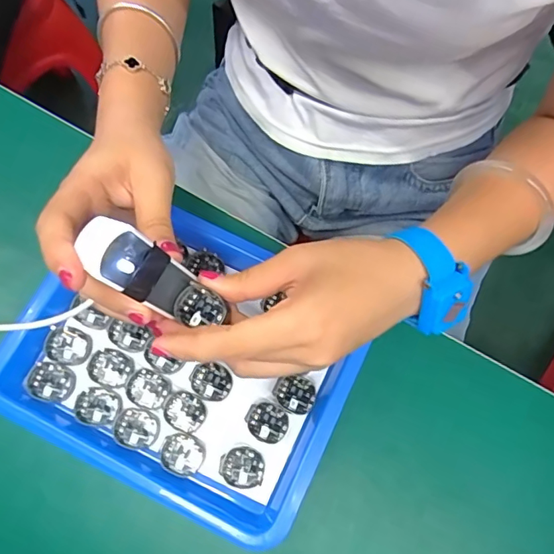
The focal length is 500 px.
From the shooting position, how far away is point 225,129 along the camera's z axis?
0.50 m

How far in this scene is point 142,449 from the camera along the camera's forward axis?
323 mm

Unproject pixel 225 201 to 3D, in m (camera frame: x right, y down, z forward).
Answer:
(-0.051, -0.075, 0.492)

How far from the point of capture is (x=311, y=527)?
32.8 cm

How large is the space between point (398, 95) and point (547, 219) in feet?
0.48

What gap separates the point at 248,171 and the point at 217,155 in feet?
0.11

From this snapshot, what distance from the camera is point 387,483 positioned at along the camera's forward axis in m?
0.34

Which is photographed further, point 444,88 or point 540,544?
point 444,88

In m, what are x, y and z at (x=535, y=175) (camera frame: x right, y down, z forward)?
(0.164, -0.064, 0.317)

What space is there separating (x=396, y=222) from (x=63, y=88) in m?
1.04

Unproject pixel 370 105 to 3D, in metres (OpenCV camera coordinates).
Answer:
(0.073, -0.135, 0.391)

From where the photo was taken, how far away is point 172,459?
0.32 metres

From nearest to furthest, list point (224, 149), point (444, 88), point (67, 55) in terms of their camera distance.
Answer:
point (444, 88) → point (224, 149) → point (67, 55)

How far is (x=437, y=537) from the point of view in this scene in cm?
32.8

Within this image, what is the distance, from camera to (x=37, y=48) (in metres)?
0.77

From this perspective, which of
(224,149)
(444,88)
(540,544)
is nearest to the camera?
(540,544)

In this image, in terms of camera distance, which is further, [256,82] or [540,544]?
[256,82]

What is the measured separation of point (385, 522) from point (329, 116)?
12.00 inches

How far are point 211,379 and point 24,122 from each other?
0.26 m

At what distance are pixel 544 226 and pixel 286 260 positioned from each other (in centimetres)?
17.0

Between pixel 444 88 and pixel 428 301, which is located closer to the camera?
pixel 428 301

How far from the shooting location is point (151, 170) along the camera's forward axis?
28.0cm

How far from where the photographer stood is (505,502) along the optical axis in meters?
0.34
